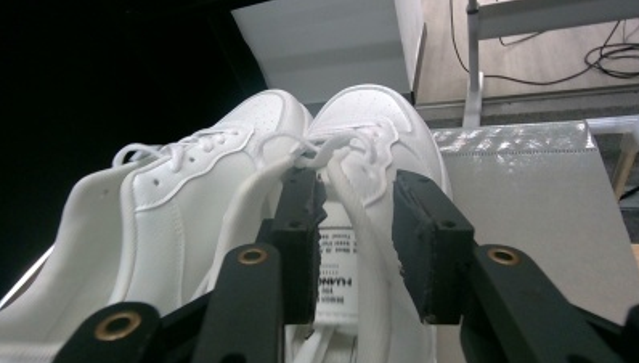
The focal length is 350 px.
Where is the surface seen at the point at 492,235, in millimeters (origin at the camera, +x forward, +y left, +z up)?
(210, -105, -33)

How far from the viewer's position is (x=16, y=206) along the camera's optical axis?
93.9 centimetres

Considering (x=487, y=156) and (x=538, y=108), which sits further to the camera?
(x=538, y=108)

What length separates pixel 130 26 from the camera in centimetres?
118.8

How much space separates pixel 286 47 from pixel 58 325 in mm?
1653

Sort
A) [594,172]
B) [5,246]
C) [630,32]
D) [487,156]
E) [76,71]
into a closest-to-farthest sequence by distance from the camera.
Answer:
[594,172], [487,156], [5,246], [76,71], [630,32]

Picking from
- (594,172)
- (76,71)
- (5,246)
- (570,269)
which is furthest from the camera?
(76,71)

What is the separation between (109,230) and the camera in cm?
21.1

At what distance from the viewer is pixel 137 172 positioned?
0.592ft

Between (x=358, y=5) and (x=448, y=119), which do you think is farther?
(x=448, y=119)

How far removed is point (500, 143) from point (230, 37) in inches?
62.38

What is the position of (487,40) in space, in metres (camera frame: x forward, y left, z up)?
(1.885, -0.923, 0.774)

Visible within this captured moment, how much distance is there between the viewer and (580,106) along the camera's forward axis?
4.508 ft

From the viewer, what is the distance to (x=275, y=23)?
1.601 metres

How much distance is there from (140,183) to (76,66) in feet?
3.833

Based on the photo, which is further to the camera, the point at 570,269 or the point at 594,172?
the point at 594,172

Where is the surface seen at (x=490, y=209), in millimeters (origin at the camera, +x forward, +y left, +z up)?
(223, -111, -18)

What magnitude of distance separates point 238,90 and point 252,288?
57.20 inches

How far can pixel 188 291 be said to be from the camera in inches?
7.17

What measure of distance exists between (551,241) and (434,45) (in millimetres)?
2100

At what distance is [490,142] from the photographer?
257mm

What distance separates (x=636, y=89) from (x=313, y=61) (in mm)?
1346

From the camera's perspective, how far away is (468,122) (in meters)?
1.481
